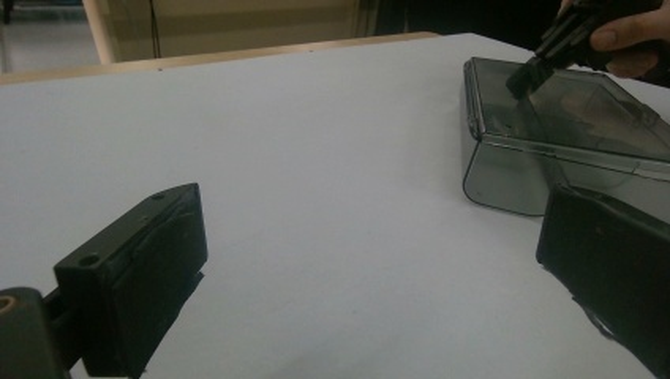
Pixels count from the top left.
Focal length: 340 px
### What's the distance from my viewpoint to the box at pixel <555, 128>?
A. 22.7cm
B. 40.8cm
A. 22.7cm

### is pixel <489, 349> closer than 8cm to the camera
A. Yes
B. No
B. No

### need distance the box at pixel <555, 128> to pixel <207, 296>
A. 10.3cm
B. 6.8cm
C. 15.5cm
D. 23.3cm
D. 23.3cm

